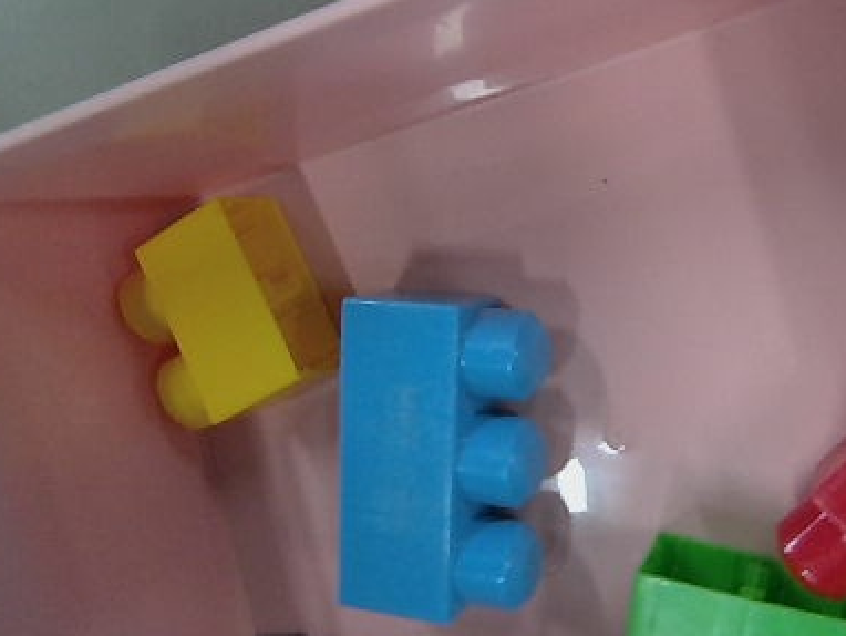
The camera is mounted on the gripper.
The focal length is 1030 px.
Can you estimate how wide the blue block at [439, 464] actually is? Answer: about 6.1 centimetres
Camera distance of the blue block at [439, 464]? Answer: about 29.9 centimetres
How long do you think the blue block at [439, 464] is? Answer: about 9.7 centimetres
